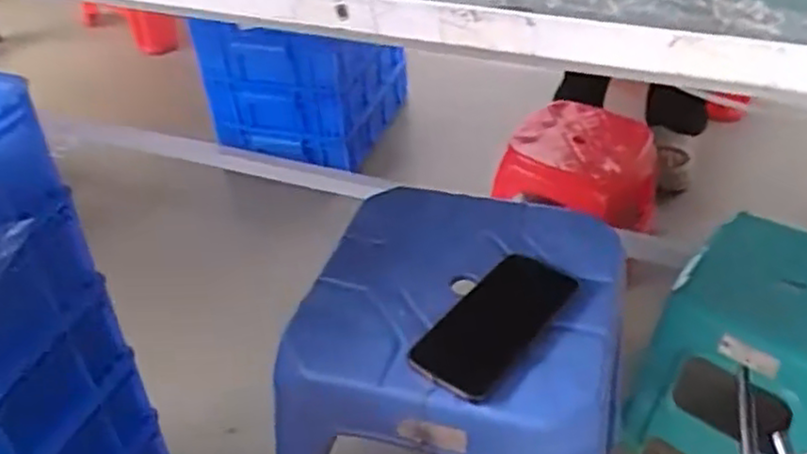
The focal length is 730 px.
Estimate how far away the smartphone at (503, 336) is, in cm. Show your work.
Edge pixels: (543, 262), (439, 385)
Actual size across the line of sight ≈ 13.6 cm
Size in the image = sqrt((543 - 439)^2 + (385 - 262)^2) = 161 px
Distance = focal length * actual size / size in the image = 730 * 13.6 / 161 = 61.7 cm
